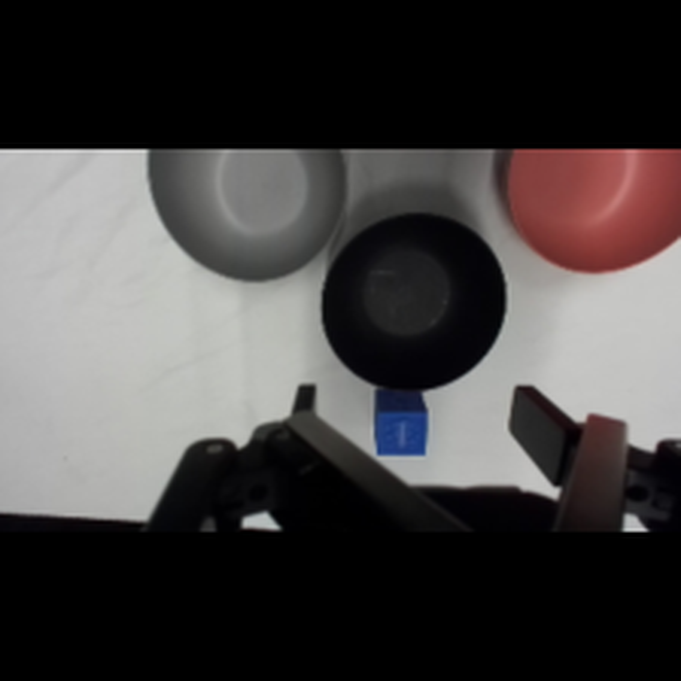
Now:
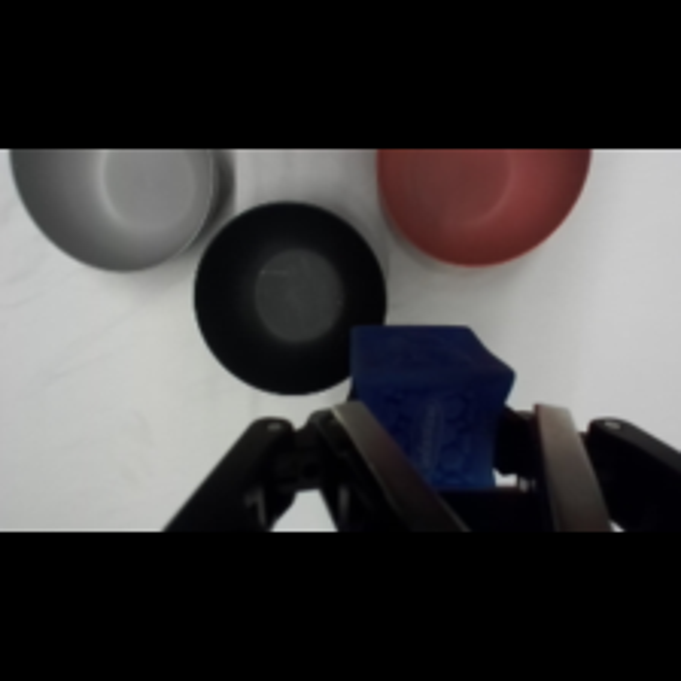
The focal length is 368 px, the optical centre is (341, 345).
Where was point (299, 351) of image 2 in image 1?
[404, 346]
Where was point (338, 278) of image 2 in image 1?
[446, 278]
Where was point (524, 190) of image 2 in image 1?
[641, 191]
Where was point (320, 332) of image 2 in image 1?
[424, 329]
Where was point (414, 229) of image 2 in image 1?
[529, 232]
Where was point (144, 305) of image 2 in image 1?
[256, 304]
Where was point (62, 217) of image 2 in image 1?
[190, 226]
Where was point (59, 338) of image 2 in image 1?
[175, 336]
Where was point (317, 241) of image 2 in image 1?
[430, 244]
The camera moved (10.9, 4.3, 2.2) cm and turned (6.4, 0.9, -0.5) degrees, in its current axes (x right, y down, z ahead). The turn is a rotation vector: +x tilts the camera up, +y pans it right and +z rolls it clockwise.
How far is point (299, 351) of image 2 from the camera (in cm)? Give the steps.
Match in image 1: (404, 346)
Lens distortion: small
Without the rotation = (404, 346) rotated by (-6.4, -0.9, 0.5) degrees = (398, 388)
Shift in x = 398 - 299 = 99 px
Pixels from centre = 398 - 341 = 57 px
Depth = (focal length × move right - pixels from centre × move ahead) / shift = (368 × 10.9 - 57 × 2.2) / 99 = (4011.2 - 125.4) / 99 = 3885.8 / 99 = 39.3 cm
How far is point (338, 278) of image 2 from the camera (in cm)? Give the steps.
Match in image 1: (446, 278)
Lens distortion: small
Without the rotation = (446, 278) rotated by (-6.4, -0.9, 0.5) degrees = (439, 321)
Shift in x = 439 - 338 = 101 px
Pixels from centre = 439 - 341 = 98 px
Depth = (focal length × move right - pixels from centre × move ahead) / shift = (368 × 10.9 - 98 × 2.2) / 101 = (4011.2 - 215.6) / 101 = 3795.6 / 101 = 37.6 cm
